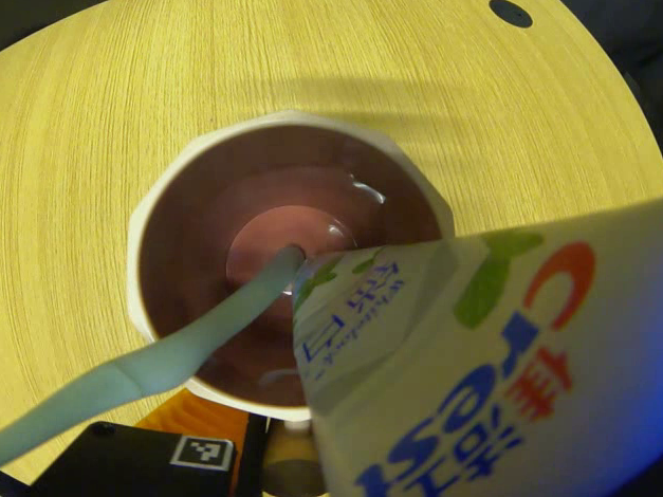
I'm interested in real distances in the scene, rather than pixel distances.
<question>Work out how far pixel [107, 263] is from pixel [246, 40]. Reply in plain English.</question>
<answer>The straight-line distance between pixel [107, 263] and pixel [246, 40] is 25.1 cm.</answer>
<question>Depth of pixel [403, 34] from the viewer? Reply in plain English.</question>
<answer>Pixel [403, 34] is at a depth of 24.8 cm.</answer>
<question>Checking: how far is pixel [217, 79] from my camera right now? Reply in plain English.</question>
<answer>Pixel [217, 79] has a depth from the camera of 23.6 cm.</answer>
